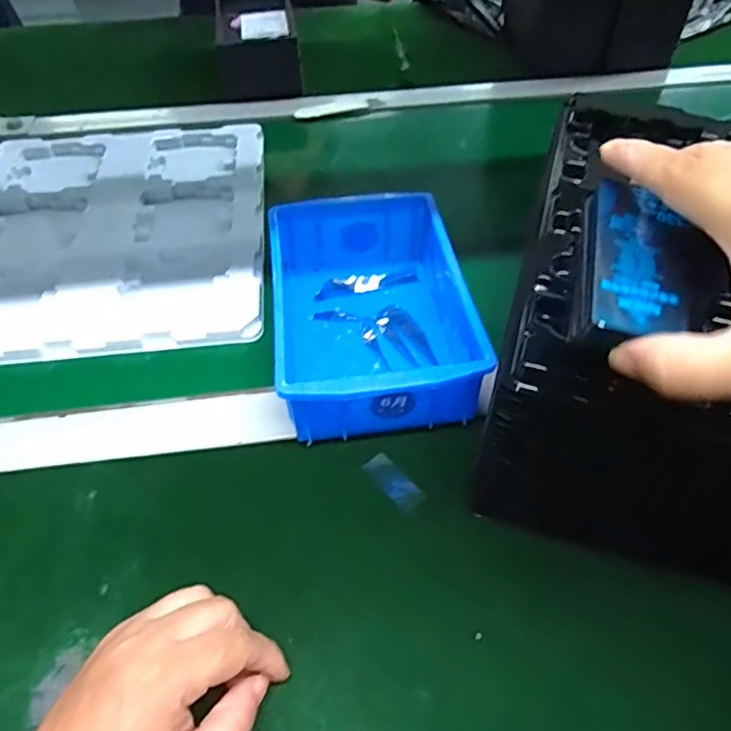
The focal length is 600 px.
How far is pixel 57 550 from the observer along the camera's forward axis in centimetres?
36.0

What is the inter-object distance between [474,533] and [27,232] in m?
0.48

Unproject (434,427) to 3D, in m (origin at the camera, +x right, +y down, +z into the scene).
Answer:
(0.046, 0.041, 0.402)

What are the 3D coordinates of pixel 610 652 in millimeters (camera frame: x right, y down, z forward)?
(128, 150, 318)

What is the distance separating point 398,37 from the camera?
83.9 cm

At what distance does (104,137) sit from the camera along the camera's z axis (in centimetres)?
66.3

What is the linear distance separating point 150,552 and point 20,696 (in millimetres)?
88

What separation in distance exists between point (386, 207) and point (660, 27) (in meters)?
0.51

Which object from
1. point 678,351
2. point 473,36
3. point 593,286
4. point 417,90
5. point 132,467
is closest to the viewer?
point 678,351

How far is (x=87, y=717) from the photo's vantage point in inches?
9.89

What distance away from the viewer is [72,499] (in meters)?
0.38

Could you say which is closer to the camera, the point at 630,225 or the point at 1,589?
the point at 630,225

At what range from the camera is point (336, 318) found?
1.548 feet

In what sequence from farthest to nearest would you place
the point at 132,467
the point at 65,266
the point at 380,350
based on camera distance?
the point at 65,266
the point at 380,350
the point at 132,467

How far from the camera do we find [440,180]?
652mm

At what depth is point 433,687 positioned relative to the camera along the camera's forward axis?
0.996 feet

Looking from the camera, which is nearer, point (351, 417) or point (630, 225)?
point (630, 225)

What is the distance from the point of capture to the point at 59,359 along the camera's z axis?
1.532 feet

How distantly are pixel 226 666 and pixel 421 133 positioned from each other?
574 mm

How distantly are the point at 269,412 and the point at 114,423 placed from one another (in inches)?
4.49

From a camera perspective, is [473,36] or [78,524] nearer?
[78,524]

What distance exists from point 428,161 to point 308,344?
31.2 centimetres

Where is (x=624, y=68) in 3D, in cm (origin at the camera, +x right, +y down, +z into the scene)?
(33.1, -38.0, 75.1)
